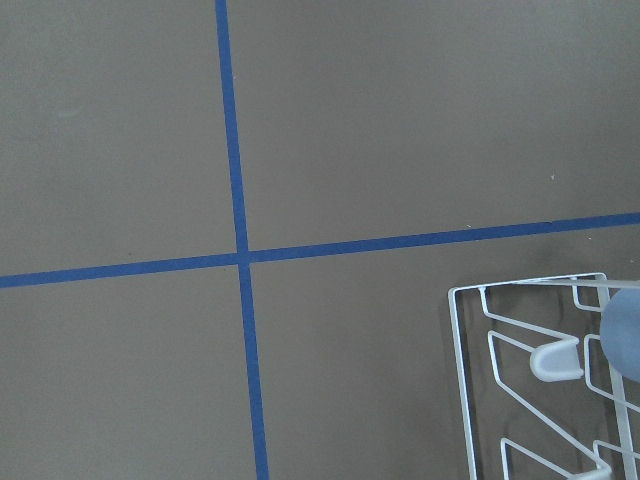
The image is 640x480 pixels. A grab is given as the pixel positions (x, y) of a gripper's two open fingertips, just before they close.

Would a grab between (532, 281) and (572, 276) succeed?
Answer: No

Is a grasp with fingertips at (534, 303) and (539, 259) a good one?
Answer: Yes

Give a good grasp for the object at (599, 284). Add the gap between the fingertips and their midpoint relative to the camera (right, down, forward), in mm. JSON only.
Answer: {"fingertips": [[559, 262], [559, 297]], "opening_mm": 30, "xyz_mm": [205, 33, 398]}

